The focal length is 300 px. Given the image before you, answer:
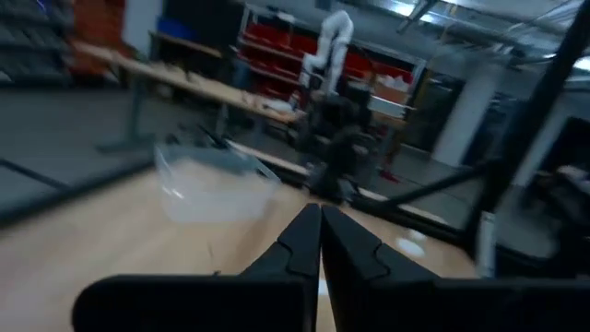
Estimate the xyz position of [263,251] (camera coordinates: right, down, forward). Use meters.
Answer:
(-0.054, 0.132, 0.480)

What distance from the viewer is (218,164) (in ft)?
2.38

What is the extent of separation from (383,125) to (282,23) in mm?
2536

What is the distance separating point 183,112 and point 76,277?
14.755ft

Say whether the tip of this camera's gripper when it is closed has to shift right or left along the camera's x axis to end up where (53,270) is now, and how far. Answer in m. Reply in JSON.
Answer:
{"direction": "left", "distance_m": 0.281}

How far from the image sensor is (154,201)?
1.686 ft

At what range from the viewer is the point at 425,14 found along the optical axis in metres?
4.48

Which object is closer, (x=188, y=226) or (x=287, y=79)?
(x=188, y=226)

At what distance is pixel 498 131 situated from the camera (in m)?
4.75

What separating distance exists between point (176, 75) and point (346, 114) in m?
2.37

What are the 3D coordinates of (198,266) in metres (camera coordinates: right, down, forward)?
(-0.134, 0.132, 0.404)

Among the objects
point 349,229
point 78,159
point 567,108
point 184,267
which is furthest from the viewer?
point 567,108

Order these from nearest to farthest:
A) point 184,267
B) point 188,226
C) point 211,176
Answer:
point 184,267, point 188,226, point 211,176

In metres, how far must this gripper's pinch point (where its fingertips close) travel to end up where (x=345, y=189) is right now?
0.68

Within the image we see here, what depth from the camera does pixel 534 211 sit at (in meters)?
3.98

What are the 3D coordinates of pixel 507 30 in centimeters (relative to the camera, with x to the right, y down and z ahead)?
(307.2, -201.8, 430.7)

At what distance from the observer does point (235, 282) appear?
1.46 inches

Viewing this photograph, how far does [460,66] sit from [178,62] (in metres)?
4.18

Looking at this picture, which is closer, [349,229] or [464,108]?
[349,229]

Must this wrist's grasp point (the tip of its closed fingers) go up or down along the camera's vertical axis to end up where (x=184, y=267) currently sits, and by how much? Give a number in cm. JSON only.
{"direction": "down", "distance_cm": 11.1}

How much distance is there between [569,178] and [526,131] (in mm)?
291

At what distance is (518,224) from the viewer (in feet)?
11.30

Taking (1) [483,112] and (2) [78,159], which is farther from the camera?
(1) [483,112]

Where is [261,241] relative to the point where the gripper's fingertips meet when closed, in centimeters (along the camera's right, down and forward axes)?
(-7.0, 10.2, 39.3)

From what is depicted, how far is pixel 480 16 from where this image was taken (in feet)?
14.04

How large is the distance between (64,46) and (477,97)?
18.987 ft

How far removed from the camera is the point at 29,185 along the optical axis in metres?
1.83
